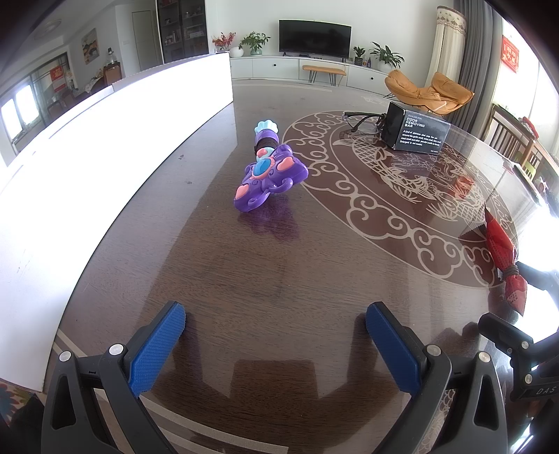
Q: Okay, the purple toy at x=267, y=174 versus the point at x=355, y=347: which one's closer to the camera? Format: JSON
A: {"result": "point at x=355, y=347"}
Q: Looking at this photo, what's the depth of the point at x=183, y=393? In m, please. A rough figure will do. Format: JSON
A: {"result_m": 0.09}
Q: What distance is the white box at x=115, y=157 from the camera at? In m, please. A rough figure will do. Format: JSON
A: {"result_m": 0.14}
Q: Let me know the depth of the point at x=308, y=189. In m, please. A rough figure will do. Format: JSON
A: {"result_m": 0.18}
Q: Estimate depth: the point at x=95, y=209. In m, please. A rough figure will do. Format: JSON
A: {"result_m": 0.14}
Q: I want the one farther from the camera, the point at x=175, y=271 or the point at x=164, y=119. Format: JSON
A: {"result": "point at x=164, y=119"}
